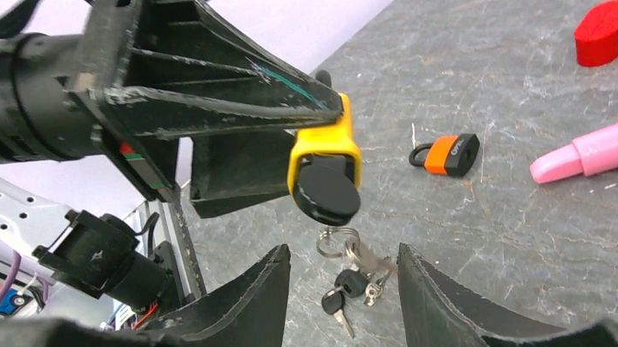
Suppose a hand passes sideways just in front of the lens, blocking the orange-and-black padlock later than the key at (352, 281). From which side, left or right, did it enter? left
Which edge of the image, left or right, is the gripper closer to than the orange-and-black padlock is? left
Is it untrue that the key at (352, 281) is not left of the red block at (604, 34)? yes
